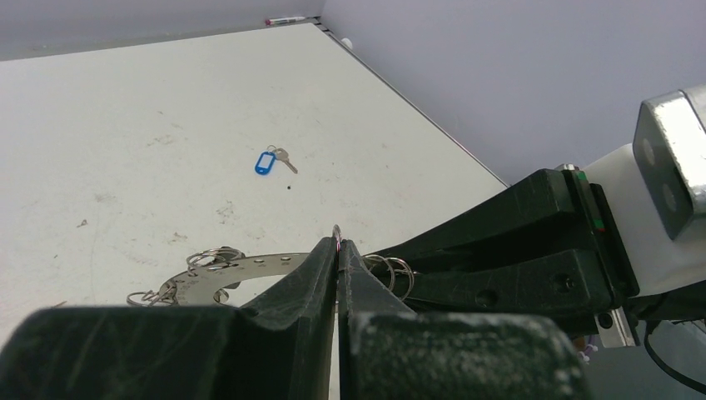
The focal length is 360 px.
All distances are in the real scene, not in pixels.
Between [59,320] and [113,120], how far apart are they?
554 mm

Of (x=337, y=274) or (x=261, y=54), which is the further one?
(x=261, y=54)

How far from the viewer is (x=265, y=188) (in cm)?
51.3

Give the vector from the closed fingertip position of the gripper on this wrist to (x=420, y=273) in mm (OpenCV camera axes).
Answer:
(41, 19, 37)

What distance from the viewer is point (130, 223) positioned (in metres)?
0.407

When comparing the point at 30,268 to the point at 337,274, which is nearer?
the point at 337,274

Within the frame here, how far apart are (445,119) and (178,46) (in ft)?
1.906

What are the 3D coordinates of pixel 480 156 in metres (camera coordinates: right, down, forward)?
(0.303, -0.113, 0.840)

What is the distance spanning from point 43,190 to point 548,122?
82.1 centimetres

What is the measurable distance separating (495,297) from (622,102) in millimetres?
676

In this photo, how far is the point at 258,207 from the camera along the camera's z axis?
19.21 inches

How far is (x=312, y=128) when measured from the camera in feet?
2.079

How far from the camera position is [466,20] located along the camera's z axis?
736 millimetres

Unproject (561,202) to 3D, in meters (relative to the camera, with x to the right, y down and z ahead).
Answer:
(0.086, -0.001, 0.146)

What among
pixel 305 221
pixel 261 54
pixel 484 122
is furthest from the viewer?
pixel 484 122

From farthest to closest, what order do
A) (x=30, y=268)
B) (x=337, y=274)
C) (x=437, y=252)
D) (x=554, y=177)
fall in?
1. (x=30, y=268)
2. (x=437, y=252)
3. (x=554, y=177)
4. (x=337, y=274)

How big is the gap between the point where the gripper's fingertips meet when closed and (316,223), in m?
0.364

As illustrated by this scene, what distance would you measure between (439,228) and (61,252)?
386 mm

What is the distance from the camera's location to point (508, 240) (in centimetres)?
16.5

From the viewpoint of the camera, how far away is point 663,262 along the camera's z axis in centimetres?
12.8

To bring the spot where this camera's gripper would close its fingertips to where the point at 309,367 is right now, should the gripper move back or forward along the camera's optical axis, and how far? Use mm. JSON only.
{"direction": "back", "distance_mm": 80}

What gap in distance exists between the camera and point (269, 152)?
55.6cm

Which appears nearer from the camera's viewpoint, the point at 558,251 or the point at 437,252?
the point at 558,251

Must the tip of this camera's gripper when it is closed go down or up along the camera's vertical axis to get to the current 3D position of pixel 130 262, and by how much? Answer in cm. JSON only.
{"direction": "down", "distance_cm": 4.6}

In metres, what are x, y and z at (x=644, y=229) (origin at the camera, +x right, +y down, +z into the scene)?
(0.112, 0.010, 0.135)

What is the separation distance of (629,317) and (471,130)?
0.741 m

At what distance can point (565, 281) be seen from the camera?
13.5cm
